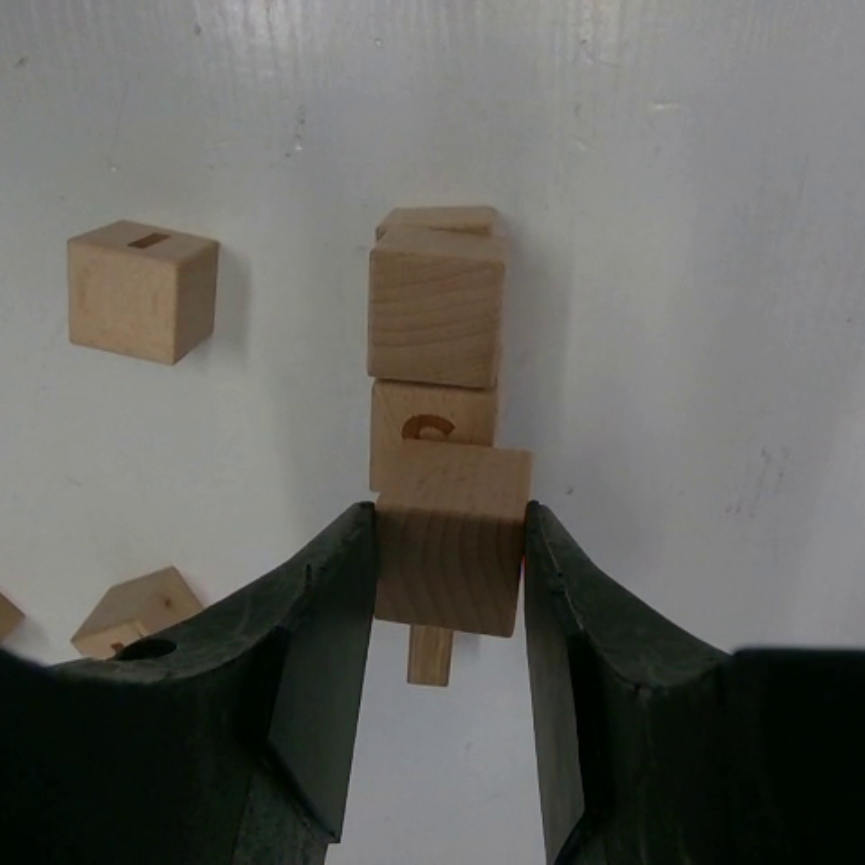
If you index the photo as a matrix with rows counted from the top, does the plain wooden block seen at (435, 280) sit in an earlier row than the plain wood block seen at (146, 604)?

yes

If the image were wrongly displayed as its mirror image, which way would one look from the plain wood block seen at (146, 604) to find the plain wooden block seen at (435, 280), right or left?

left

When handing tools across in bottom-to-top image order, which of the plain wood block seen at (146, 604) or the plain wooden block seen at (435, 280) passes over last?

the plain wooden block

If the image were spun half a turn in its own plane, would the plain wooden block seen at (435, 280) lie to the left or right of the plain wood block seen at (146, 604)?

left

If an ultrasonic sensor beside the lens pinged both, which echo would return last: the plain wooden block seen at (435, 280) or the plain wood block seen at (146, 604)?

the plain wood block

